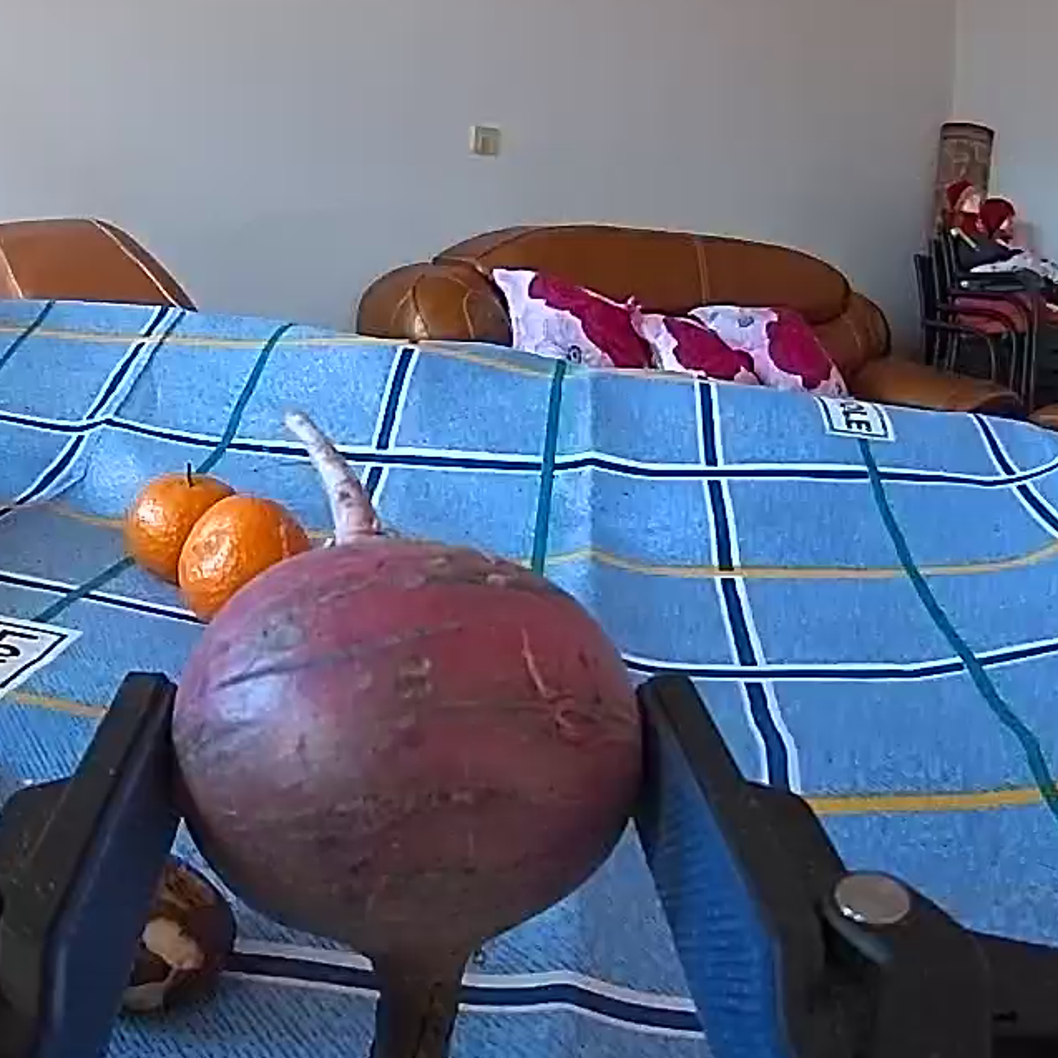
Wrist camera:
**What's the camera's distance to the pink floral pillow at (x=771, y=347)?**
In this image, the depth of the pink floral pillow at (x=771, y=347) is roughly 2926 millimeters.

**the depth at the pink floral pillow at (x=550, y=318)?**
Measured from the camera, the pink floral pillow at (x=550, y=318) is 2626 millimeters away.

